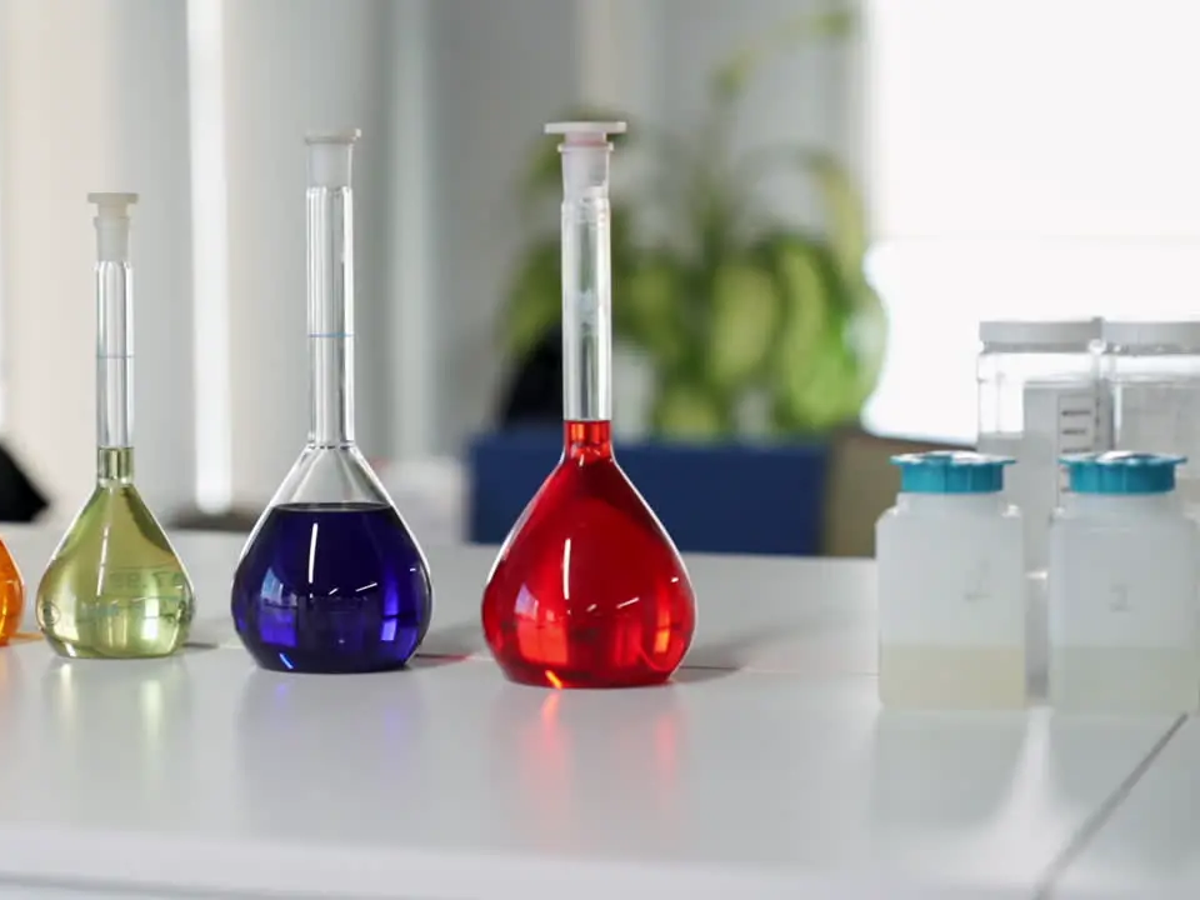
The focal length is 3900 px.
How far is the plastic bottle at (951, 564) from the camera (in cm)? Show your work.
Edge pixels: (951, 450), (951, 708)
True size ≈ 11.8 cm
Apparent size = 708 - 450 = 258 px
Distance from the camera = focal length · true size / apparent size = 3900 · 11.8 / 258 = 178.4 cm
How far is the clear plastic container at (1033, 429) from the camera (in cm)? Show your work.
Edge pixels: (1039, 320), (1039, 570)
True size ≈ 13.4 cm
Apparent size = 570 - 320 = 250 px
Distance from the camera = focal length · true size / apparent size = 3900 · 13.4 / 250 = 209.0 cm
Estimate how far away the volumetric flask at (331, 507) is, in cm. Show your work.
Edge pixels: (331, 132), (331, 671)
True size ≈ 26.3 cm
Apparent size = 671 - 132 = 539 px
Distance from the camera = focal length · true size / apparent size = 3900 · 26.3 / 539 = 190.3 cm
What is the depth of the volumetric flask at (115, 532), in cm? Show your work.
Edge pixels: (115, 193), (115, 659)
True size ≈ 23.3 cm
Apparent size = 659 - 193 = 466 px
Distance from the camera = focal length · true size / apparent size = 3900 · 23.3 / 466 = 195.0 cm
